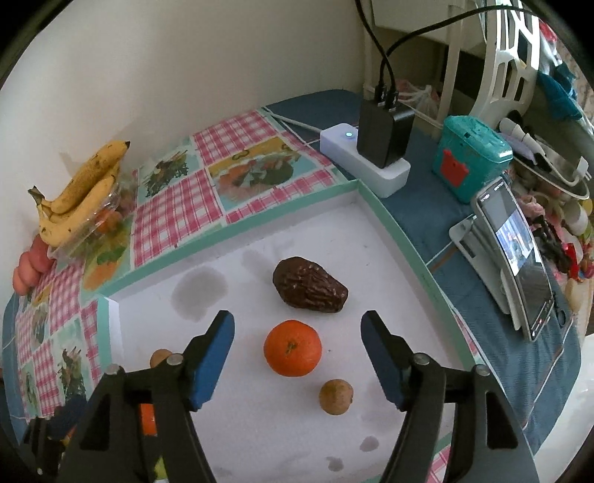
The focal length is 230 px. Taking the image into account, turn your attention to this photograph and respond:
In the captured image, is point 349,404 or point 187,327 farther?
point 187,327

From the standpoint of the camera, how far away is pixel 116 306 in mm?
187

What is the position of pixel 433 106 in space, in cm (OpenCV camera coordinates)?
(26.2, -28.4, 30.8)

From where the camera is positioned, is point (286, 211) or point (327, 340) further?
point (286, 211)

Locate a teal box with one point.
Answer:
[470,158]

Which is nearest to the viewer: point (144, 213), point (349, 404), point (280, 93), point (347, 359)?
point (349, 404)

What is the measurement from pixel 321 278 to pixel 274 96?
1.256 feet

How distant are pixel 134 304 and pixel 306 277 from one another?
7.20 inches

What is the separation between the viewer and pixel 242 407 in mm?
141

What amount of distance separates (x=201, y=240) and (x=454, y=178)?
277 millimetres

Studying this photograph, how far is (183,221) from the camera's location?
0.23m

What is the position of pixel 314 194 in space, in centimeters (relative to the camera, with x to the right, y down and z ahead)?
(1.6, -5.3, 19.2)

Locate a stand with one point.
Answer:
[484, 265]

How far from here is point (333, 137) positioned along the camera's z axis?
0.802 ft

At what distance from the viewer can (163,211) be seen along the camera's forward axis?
249 millimetres

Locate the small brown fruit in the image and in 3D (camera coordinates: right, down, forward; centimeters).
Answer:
(336,396), at (2.6, 9.0, 12.3)

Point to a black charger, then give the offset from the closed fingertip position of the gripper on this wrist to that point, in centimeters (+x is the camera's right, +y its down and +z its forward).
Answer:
(384, 133), offset (7.9, -14.8, 4.7)

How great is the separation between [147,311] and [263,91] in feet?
1.32

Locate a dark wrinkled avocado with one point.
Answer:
(310,284)

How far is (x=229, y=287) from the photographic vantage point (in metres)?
0.19

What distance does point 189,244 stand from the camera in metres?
0.18

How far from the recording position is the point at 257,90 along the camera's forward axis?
1.103ft
